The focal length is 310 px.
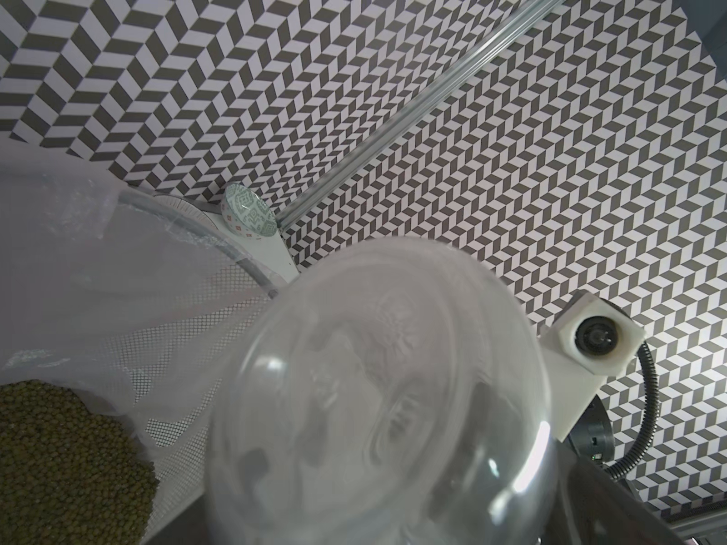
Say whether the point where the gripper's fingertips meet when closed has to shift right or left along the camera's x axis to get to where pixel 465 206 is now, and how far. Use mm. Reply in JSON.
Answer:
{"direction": "right", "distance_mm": 225}

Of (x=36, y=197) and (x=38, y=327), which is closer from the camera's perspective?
(x=36, y=197)

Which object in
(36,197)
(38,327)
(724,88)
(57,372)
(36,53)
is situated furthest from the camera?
(724,88)

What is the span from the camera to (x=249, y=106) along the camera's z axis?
531mm

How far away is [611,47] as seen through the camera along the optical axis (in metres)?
0.562

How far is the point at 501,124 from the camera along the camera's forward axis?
0.647 metres

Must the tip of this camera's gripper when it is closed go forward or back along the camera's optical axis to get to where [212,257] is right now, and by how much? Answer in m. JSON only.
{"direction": "forward", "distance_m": 0.147}

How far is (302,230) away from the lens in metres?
0.858

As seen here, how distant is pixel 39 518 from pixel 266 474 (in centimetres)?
27.9

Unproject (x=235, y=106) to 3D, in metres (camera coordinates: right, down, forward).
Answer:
(-0.199, -0.245, 0.519)

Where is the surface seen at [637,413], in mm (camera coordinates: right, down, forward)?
(559, 269, 555)

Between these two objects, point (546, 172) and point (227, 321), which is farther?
point (546, 172)

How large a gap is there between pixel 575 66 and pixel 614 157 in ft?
0.620

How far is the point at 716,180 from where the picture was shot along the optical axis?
0.496 m

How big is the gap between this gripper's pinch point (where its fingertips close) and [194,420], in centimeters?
27.7

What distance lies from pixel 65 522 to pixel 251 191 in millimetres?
577

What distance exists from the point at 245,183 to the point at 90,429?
1.679 feet

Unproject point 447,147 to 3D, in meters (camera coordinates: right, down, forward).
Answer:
(0.198, -0.266, 0.694)

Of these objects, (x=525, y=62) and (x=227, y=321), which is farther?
(x=525, y=62)

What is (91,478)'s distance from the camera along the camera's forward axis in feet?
0.831

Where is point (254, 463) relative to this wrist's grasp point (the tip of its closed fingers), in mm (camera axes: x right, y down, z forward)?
(-34, -16, -24)

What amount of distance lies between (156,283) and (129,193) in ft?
0.243

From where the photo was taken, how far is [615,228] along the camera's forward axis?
559mm

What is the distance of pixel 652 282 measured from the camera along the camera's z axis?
0.533 m

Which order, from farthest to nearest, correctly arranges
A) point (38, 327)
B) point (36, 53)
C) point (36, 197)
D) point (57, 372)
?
point (36, 53), point (57, 372), point (38, 327), point (36, 197)

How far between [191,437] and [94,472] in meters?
0.065

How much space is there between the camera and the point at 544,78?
0.612 meters
